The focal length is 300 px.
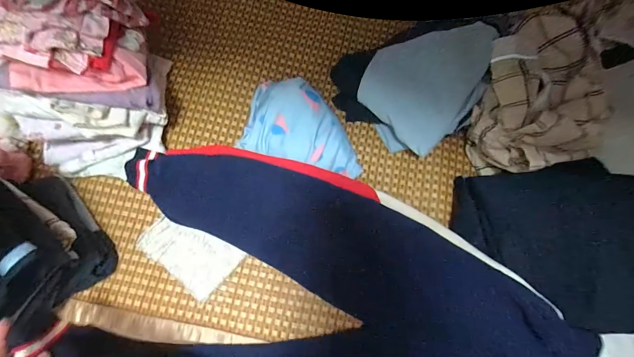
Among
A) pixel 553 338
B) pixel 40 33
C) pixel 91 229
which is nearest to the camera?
pixel 40 33

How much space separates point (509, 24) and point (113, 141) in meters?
0.771

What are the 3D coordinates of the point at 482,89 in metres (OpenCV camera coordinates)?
(0.309, -0.166, 0.564)

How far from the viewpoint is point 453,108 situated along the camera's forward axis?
0.550m

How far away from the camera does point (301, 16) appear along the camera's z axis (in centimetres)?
66.8

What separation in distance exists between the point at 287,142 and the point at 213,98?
0.196m

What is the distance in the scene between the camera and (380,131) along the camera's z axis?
603 millimetres

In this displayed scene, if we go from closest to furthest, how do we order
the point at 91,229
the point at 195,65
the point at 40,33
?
the point at 40,33 → the point at 91,229 → the point at 195,65

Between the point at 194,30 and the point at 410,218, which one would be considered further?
the point at 194,30

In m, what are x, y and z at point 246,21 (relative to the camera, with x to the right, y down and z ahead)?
(-0.154, -0.346, 0.665)

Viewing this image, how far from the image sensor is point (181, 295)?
0.523m

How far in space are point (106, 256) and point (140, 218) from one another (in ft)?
0.261

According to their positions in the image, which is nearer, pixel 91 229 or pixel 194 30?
pixel 91 229

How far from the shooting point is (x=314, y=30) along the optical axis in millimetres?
662

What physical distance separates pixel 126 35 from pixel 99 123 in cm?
14.6

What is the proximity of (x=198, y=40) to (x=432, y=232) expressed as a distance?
61.0cm

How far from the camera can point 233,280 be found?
537 millimetres

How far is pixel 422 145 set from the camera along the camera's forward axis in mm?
552

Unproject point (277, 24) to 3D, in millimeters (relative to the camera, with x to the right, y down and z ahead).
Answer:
(-87, -337, 660)

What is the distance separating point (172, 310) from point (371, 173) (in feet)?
1.411

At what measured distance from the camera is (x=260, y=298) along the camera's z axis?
0.531 m

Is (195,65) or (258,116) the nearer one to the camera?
(258,116)

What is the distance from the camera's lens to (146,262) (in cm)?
53.6
